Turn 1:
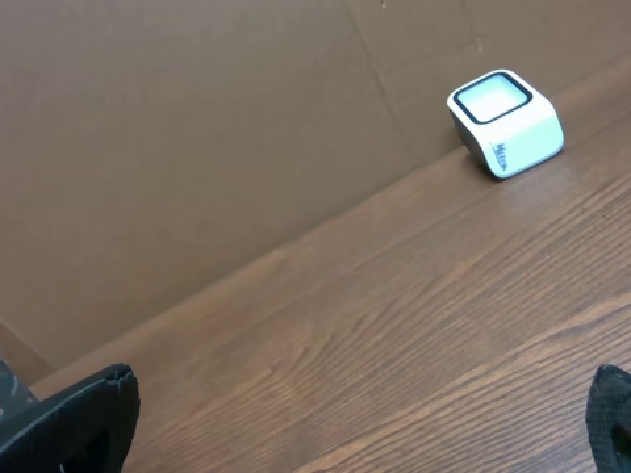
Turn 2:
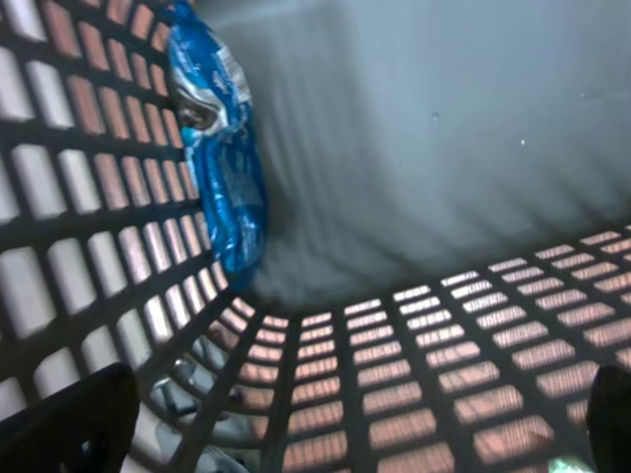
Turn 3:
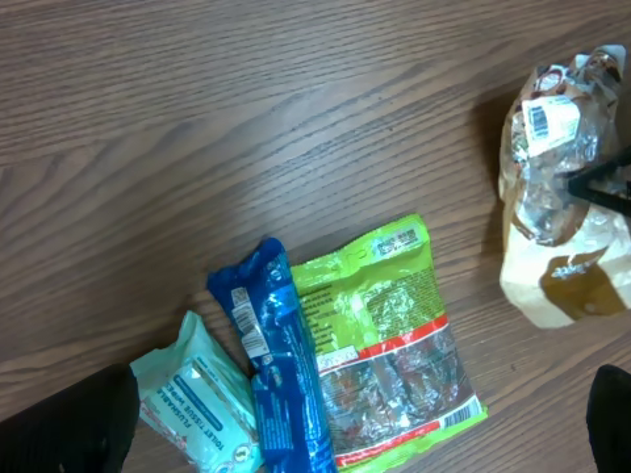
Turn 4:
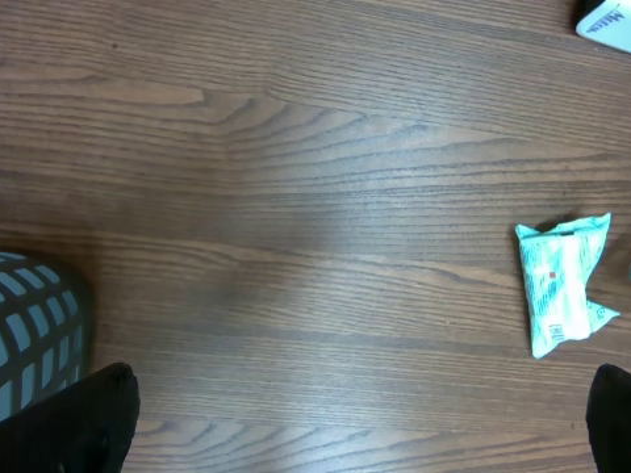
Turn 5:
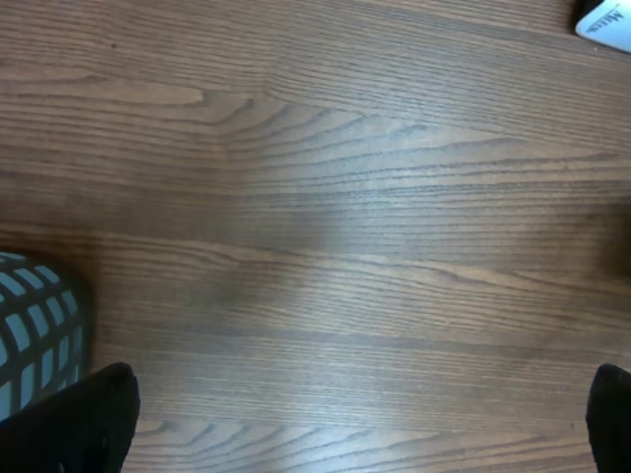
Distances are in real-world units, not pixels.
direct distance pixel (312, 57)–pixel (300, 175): 10 centimetres.
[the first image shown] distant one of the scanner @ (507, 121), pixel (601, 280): The scanner @ (507, 121).
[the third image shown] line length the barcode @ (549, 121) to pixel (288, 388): 26 centimetres.
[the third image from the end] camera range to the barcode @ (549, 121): 29 centimetres.
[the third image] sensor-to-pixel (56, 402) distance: 8 centimetres.
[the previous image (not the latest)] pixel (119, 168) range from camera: 36 centimetres.
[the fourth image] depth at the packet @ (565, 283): 36 centimetres.
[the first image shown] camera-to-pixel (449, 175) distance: 56 centimetres.
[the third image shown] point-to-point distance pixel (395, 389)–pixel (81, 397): 27 centimetres.
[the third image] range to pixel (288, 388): 29 centimetres.
